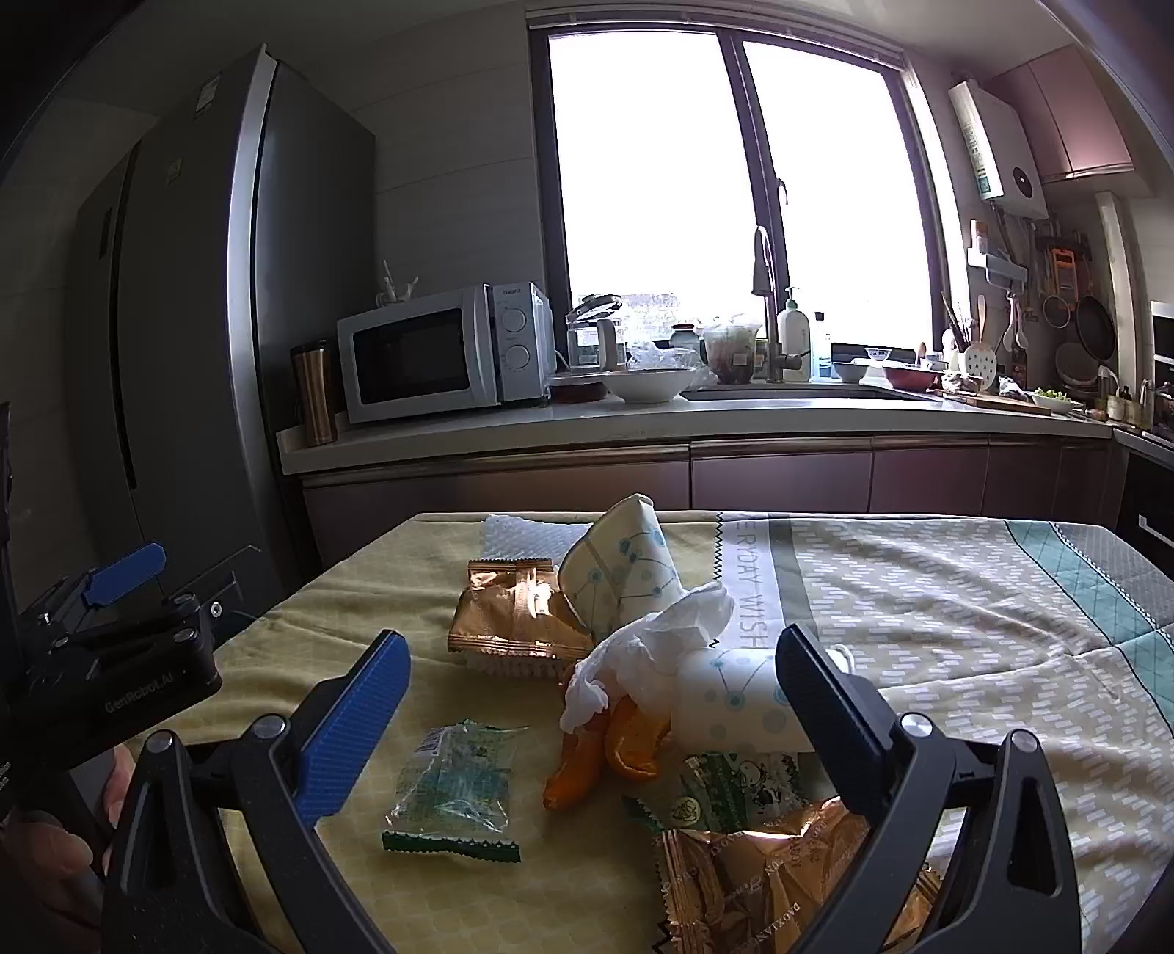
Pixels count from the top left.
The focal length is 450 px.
the fridge seen at (x=283, y=230) or the white tissue seen at (x=637, y=660) in front: The white tissue.
farther object (the microwave seen at (x=478, y=346) | the wrapper seen at (x=515, y=624)): The microwave.
depth of the copper tumbler seen at (x=312, y=359): 70.3 centimeters.
object width the wrapper seen at (x=515, y=624): 7.6 centimeters.
the wrapper seen at (x=515, y=624) to the copper tumbler seen at (x=312, y=359) dist: 74.2 centimeters.
